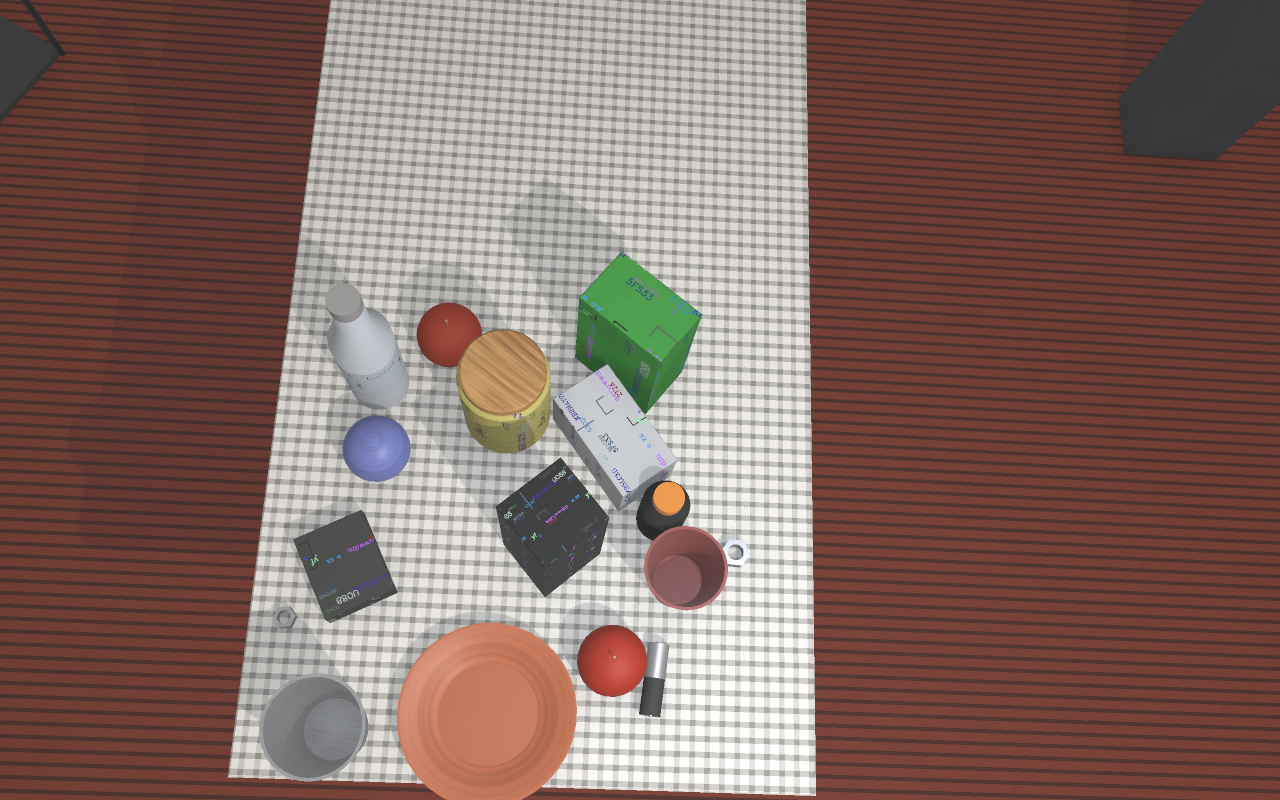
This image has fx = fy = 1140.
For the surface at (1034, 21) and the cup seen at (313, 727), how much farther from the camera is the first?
44.8 inches farther.
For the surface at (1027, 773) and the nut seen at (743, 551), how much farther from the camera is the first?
25.3 inches farther.
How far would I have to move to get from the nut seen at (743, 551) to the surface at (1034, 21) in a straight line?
About 60.7 inches, straight-line.
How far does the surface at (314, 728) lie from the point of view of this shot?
43.0 inches from the camera.
